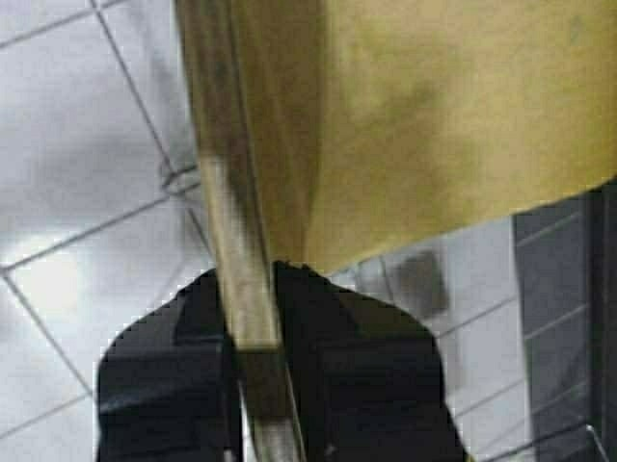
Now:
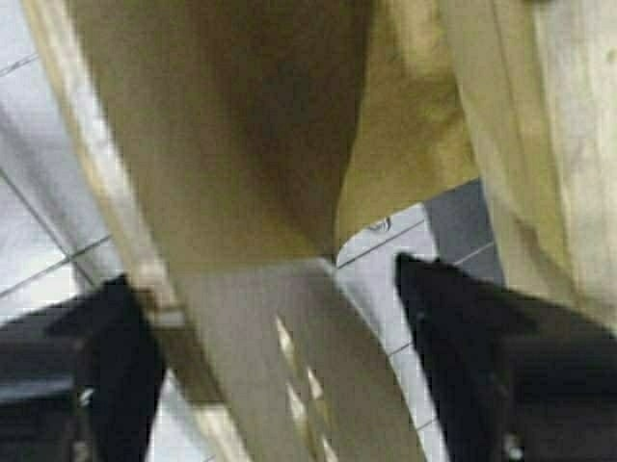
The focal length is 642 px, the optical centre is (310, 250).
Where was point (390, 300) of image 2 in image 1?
hidden
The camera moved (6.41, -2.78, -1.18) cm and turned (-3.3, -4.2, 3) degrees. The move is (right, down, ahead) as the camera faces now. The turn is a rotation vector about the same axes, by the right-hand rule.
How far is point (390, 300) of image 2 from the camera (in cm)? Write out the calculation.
In image 1: hidden, so can't triangulate
Depth by eye ~ 125.6 cm
